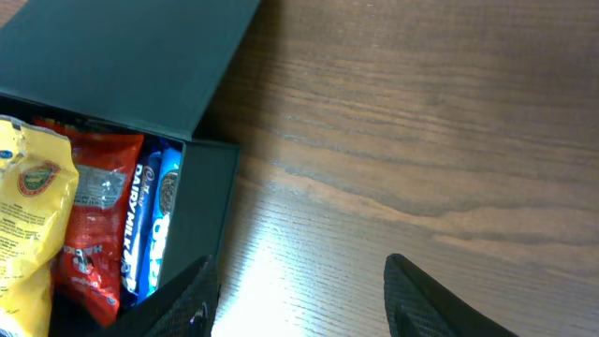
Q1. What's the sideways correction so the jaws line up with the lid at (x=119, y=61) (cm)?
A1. 12.9 cm to the left

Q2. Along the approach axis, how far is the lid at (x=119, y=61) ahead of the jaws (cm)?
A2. Approximately 15.7 cm

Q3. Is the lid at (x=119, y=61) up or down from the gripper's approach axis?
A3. Up

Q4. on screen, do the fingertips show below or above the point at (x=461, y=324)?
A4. Above

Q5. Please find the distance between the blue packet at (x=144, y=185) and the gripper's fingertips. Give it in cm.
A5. Approximately 19.4 cm

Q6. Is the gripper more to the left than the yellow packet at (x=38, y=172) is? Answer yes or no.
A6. No

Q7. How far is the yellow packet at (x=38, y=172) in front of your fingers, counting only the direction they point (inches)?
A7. Approximately 4.6 in

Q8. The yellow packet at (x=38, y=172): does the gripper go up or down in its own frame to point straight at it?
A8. Down

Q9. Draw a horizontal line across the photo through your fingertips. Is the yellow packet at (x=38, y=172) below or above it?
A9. Above

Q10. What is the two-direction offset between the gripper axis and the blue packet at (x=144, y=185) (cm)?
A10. 12.3 cm to the left, 4.4 cm down

